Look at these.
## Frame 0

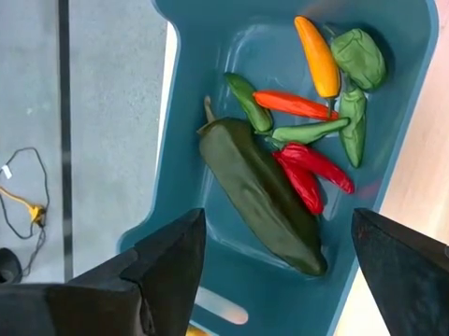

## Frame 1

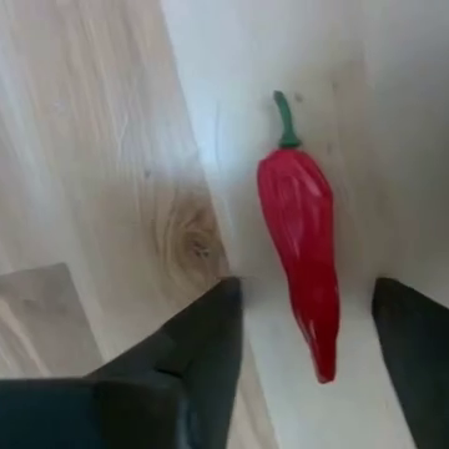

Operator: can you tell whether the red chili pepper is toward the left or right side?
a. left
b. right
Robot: b
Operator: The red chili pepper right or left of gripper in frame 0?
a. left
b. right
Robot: b
